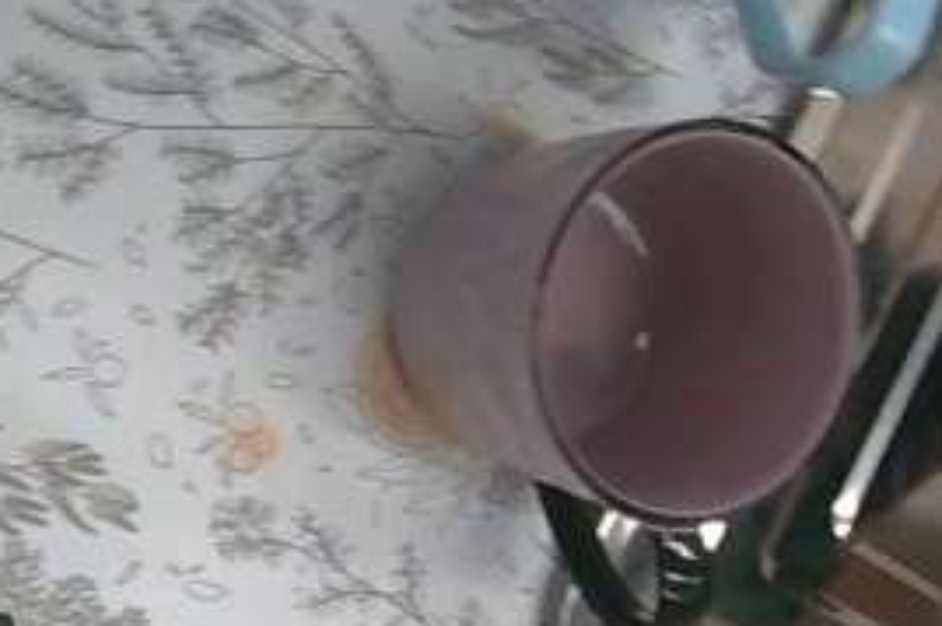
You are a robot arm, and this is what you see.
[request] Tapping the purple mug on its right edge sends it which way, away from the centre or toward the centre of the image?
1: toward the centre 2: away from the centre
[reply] 1
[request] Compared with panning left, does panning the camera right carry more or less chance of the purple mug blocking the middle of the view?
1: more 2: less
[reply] 1
